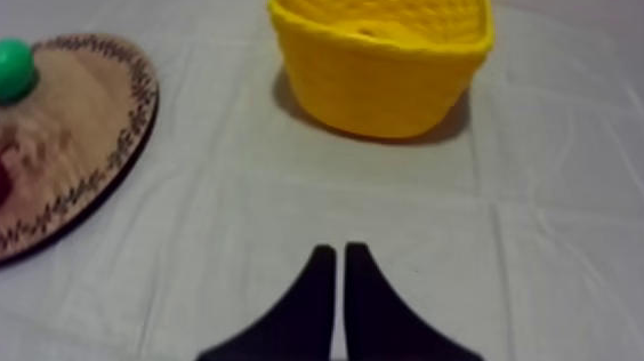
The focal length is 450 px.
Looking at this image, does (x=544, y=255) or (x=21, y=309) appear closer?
(x=21, y=309)

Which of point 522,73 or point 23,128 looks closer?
point 23,128

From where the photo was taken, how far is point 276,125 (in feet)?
1.24

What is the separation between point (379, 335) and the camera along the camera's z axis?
80mm

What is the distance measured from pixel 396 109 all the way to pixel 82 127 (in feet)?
0.91

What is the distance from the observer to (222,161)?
1.140 ft

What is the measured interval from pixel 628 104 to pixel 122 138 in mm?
552

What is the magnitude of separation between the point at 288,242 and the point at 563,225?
21.9cm

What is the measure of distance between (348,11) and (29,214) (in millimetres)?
384

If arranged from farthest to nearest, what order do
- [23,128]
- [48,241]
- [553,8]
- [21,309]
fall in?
[553,8]
[23,128]
[48,241]
[21,309]

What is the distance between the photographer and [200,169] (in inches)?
13.44

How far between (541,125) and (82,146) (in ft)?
1.41

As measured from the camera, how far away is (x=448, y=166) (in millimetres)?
357

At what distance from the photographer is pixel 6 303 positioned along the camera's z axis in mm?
252

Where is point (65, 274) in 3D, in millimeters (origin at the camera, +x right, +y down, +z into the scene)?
(-183, 67, 273)

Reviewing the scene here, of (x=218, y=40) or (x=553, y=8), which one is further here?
(x=553, y=8)

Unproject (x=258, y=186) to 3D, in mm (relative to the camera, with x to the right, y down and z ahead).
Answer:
(-48, 5, 334)

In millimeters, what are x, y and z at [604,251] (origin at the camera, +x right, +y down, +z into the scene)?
(228, 59, 305)

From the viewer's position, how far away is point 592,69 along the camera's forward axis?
483mm

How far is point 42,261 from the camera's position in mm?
278

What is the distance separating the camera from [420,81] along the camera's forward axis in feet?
1.02

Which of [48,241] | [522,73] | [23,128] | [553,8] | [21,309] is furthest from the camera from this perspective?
[553,8]

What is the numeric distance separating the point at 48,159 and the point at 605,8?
28.58 inches
